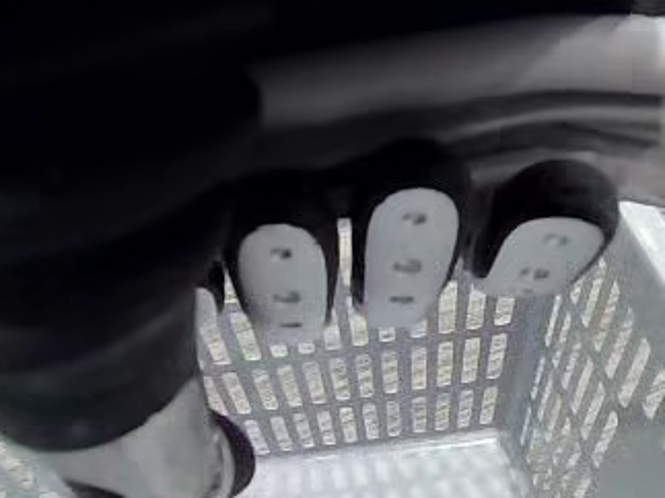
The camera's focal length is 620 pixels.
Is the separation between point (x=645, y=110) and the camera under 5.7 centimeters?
no
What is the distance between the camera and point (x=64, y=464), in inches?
about 3 inches
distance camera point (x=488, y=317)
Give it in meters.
about 0.32 meters
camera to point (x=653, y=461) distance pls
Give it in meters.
about 0.21 meters
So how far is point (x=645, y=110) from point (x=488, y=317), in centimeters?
about 25 centimeters
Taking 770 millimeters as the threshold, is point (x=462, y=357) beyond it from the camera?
no
